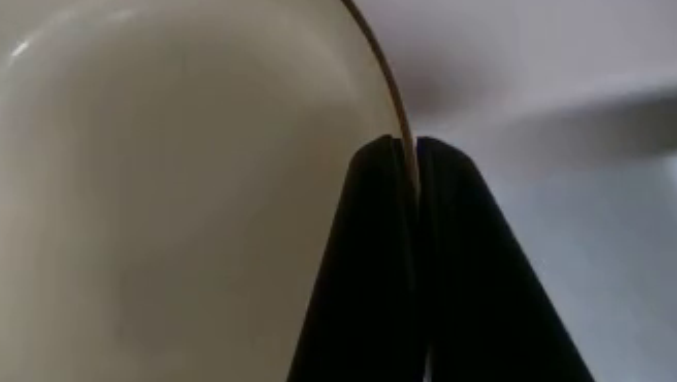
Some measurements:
- pixel <554, 40> vs pixel <593, 207> nearer camera: Pixel <554, 40>.
- sensor-to-pixel <85, 23> distance: 166 millimeters.
- estimated depth of pixel <207, 273>: 163 millimeters.
- pixel <638, 75> camera range: 207 millimeters.
- d(pixel <554, 40>, pixel <638, 75>): 28 millimeters.
- camera-to-pixel <595, 277> distance: 569 millimeters.
- pixel <71, 170> depth estimate: 170 millimeters.
